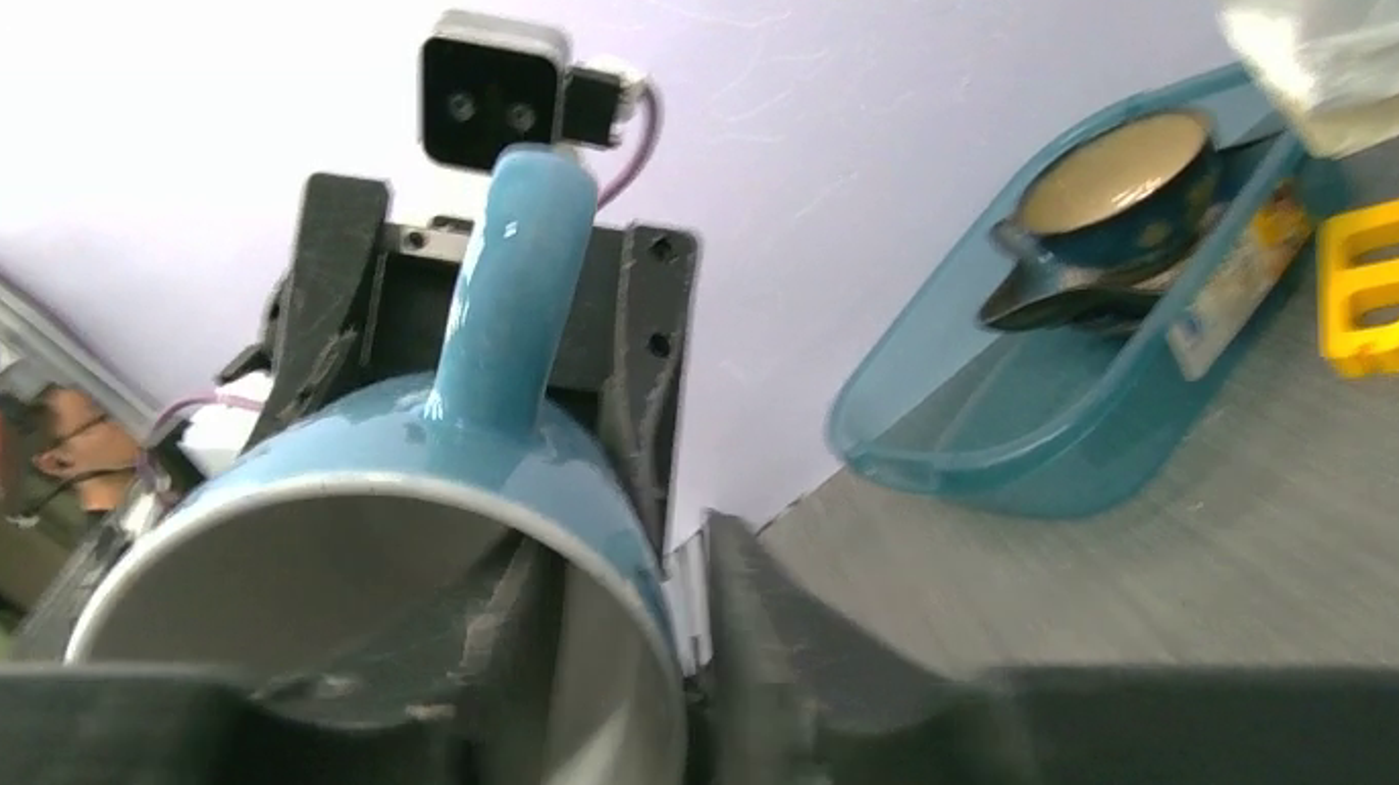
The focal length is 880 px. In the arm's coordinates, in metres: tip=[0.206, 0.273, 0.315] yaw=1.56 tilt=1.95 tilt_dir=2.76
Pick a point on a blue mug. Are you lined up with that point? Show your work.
Blue mug: at (368, 482)
Going straight down, the gripper lands at: (633, 524)
Gap right in the image: about -0.008 m
Gap up in the image: about -0.035 m (measured in the arm's xy plane; from this camera angle, the point appears above the landing spot)
Image right, in the arm's axes = (cos(yaw), sin(yaw)) = (cos(1.56), sin(1.56)) = (0.011, 1.000)
Image up, in the arm's axes = (-sin(yaw), cos(yaw)) = (-1.000, 0.011)
Move = gap right * image right + gap up * image up = -0.008 * (0.011, 1.000) + (-0.035) * (-1.000, 0.011) = (0.035, -0.008) m
New position = tip + move = (0.206, 0.273) + (0.035, -0.008) = (0.241, 0.265) m
Length of the move = sqrt(0.035^2 + (-0.008)^2) = 0.036 m
Lined up (within 0.02 m)? 0.036 >= 0.02, so no
